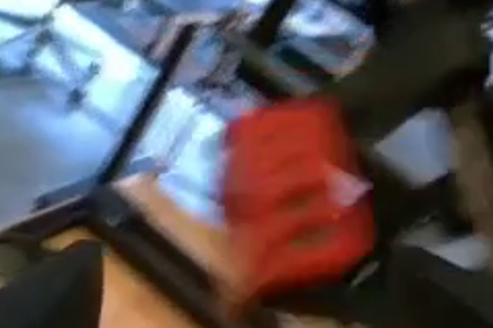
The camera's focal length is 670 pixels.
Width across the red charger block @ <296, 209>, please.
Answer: 3.5 cm
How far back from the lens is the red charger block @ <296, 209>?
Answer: 17.4 cm
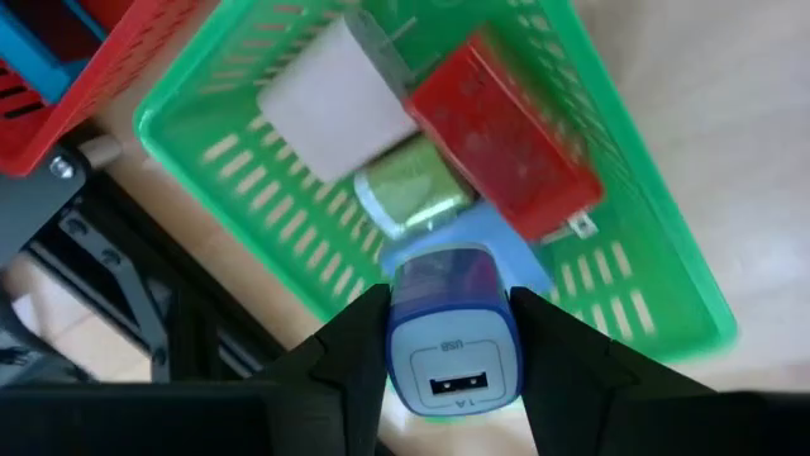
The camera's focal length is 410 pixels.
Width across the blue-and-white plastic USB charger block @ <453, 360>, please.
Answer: 2.6 cm
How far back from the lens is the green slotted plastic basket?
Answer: 13.5 cm
